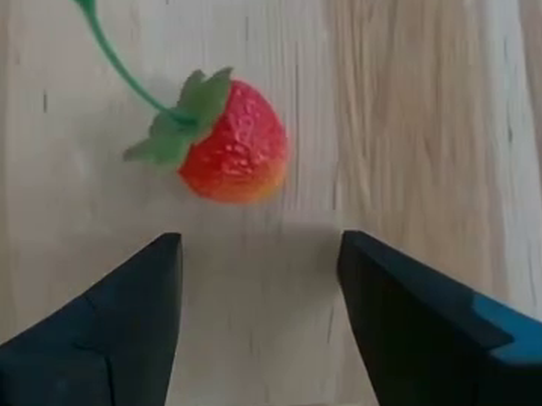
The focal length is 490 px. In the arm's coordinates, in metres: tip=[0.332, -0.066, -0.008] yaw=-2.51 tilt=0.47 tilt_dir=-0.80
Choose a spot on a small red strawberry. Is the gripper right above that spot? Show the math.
Small red strawberry: pixel (231, 142)
Spot straight below the gripper: (267, 254)
Error right in the image: about -0.008 m
Error up in the image: about 0.023 m
Image right, in the arm's axes = (cos(yaw), sin(yaw)) = (cos(-2.51), sin(-2.51)) = (-0.807, -0.590)
Image up, in the arm's axes = (-sin(yaw), cos(yaw)) = (0.590, -0.807)
Move = error right * image right + error up * image up = -0.008 * (-0.807, -0.590) + 0.023 * (0.590, -0.807) = (0.020, -0.014) m
Goal = tip + move = (0.332, -0.066) + (0.020, -0.014) = (0.352, -0.080) m
Distance to move = sqrt(0.020^2 + (-0.014)^2) = 0.024 m
Lined up (within 0.02 m)? 0.024 >= 0.02, so no
